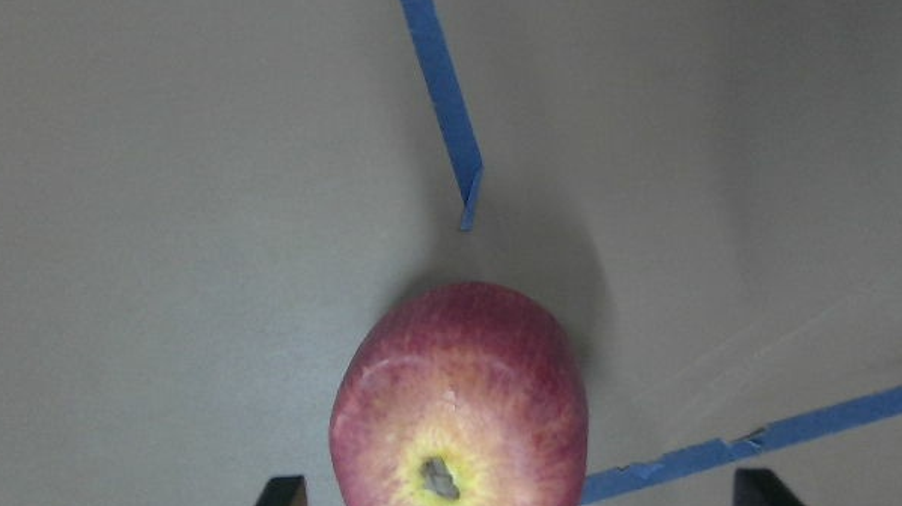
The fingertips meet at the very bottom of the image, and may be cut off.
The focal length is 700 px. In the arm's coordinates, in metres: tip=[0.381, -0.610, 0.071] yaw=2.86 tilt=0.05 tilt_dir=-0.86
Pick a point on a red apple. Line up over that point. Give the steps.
Red apple: pixel (458, 420)
Where the gripper would land: (514, 467)
Gap right in the picture ≈ -0.013 m
Gap up in the picture ≈ 0.011 m
Picture right, in the arm's axes = (cos(yaw), sin(yaw)) = (cos(2.86), sin(2.86)) = (-0.961, 0.278)
Picture up, in the arm's axes = (-sin(yaw), cos(yaw)) = (-0.278, -0.961)
Move = gap right × picture right + gap up × picture up = -0.013 × (-0.961, 0.278) + 0.011 × (-0.278, -0.961) = (0.009, -0.014) m
Target = tip + move = (0.381, -0.610) + (0.009, -0.014) = (0.390, -0.624) m
Length of the move = √(0.009² + (-0.014)²) = 0.017 m
Already lined up (within 0.02 m)? 0.017 < 0.02, so yes
